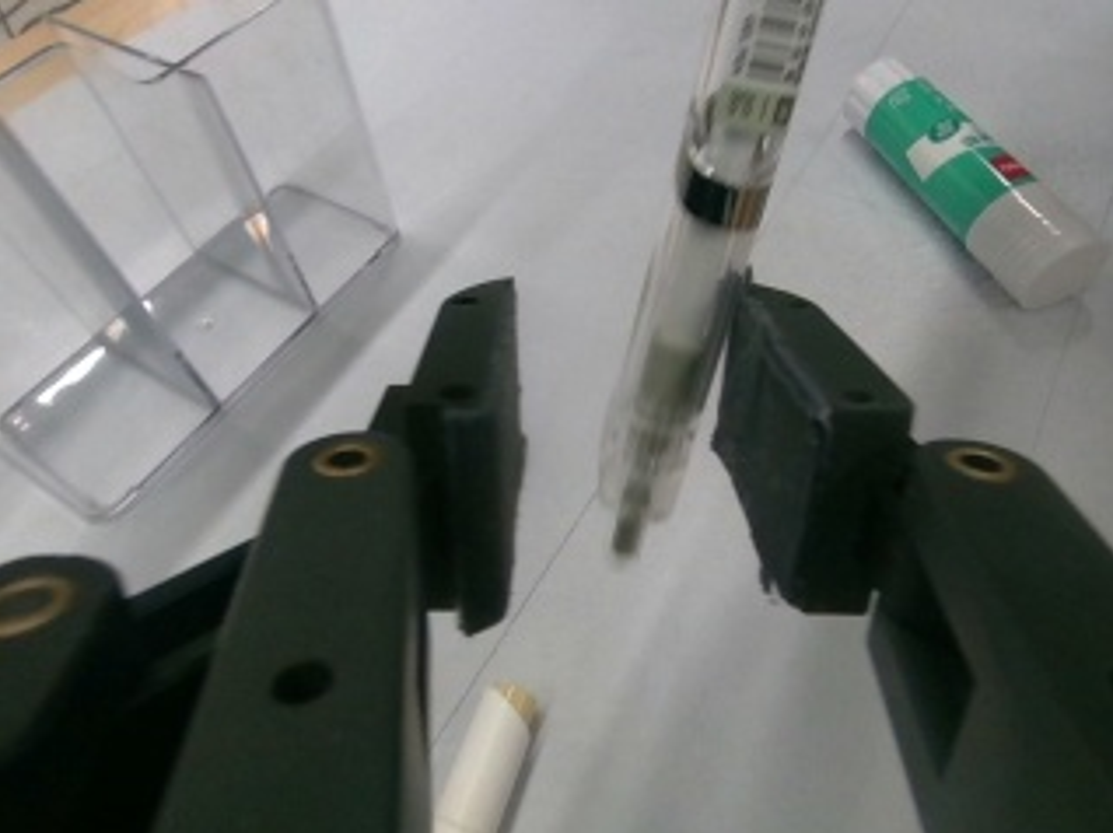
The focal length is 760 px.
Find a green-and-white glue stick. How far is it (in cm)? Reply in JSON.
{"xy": [974, 180], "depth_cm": 21.7}
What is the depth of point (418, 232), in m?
0.253
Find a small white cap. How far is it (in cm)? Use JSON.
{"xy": [484, 771], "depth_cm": 14.8}
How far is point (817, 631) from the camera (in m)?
0.170
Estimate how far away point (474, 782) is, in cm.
14.7
